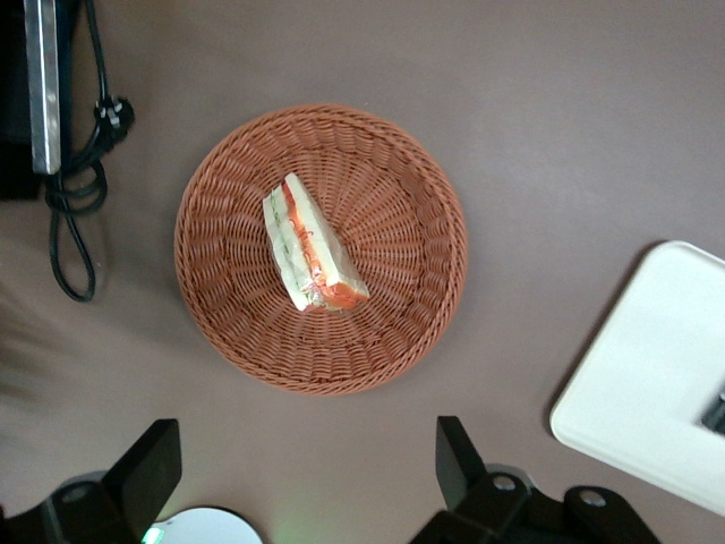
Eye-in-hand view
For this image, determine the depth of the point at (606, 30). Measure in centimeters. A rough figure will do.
Somewhere near 44 centimeters.
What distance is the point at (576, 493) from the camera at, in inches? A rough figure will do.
The camera is 4 inches from the point at (576, 493).
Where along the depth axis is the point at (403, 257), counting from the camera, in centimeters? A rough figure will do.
The point at (403, 257) sits about 47 centimeters away.
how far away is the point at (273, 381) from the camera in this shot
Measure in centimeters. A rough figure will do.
That's 46 centimeters.
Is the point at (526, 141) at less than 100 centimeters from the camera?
Yep
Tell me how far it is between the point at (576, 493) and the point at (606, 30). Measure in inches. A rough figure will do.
Looks like 19 inches.
